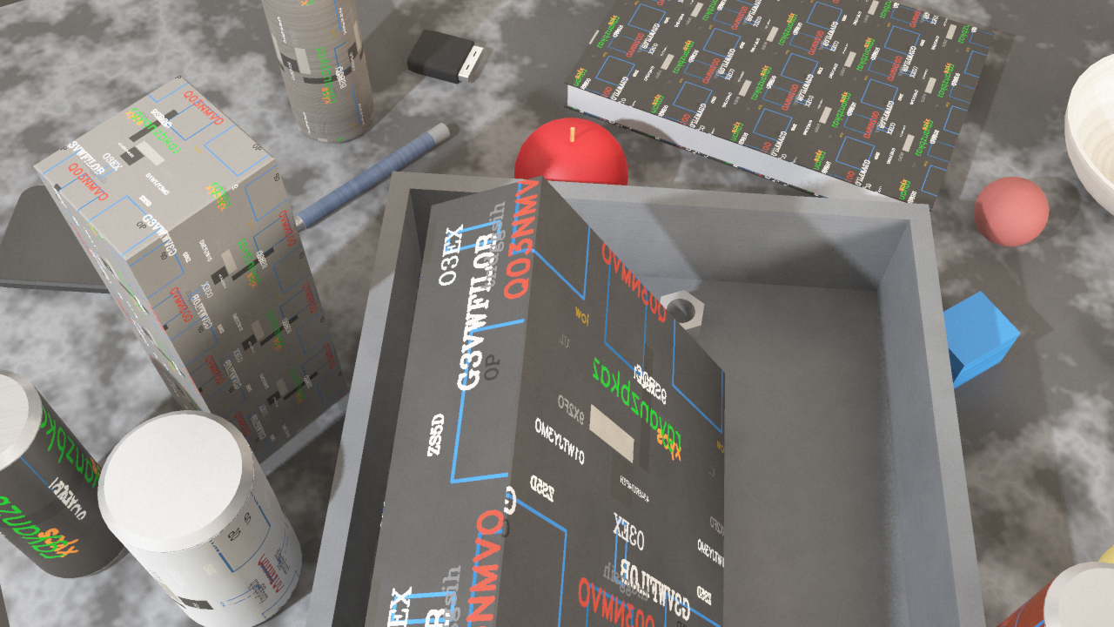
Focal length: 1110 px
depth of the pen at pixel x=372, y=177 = 0.705 metres
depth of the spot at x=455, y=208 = 0.461 metres
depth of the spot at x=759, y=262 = 0.654 metres
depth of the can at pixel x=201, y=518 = 0.464 metres
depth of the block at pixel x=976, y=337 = 0.620 metres
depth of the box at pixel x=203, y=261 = 0.466 metres
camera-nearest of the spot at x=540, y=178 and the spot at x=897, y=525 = The spot at x=540, y=178
